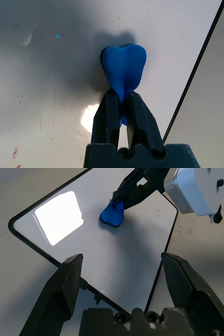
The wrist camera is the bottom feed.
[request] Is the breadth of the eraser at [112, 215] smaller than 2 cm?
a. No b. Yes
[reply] a
